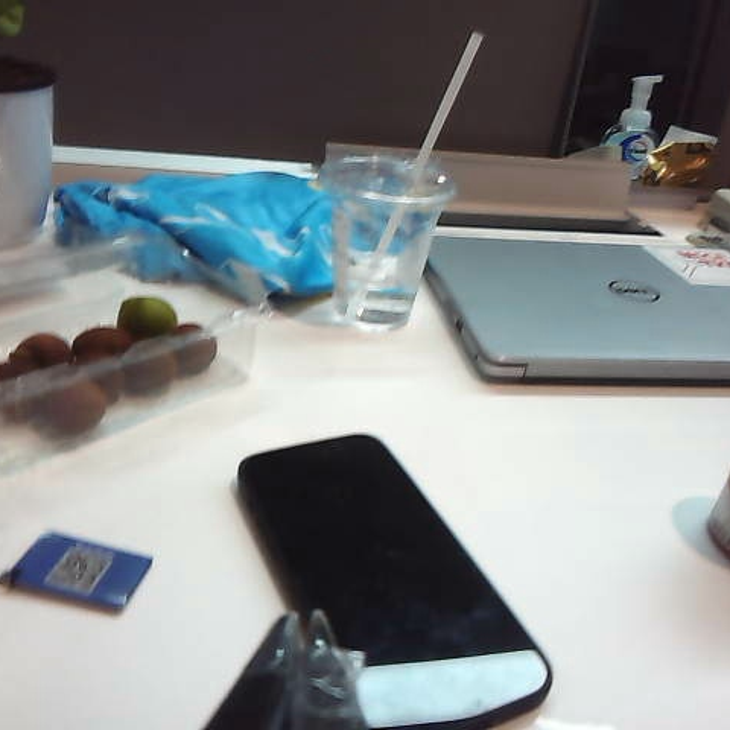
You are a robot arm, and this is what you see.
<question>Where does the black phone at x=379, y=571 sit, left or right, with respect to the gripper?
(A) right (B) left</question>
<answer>A</answer>
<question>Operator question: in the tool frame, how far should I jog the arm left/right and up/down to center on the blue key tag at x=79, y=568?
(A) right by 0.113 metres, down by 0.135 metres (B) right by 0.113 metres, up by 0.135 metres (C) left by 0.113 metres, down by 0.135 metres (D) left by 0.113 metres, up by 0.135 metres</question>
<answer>C</answer>
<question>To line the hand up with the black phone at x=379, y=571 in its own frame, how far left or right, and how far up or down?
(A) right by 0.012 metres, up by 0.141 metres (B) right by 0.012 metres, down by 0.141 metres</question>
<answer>B</answer>
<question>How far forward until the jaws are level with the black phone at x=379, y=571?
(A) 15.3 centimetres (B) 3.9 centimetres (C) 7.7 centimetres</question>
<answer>A</answer>
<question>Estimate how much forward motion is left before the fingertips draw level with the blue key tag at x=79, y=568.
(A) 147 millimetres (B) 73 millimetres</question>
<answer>A</answer>
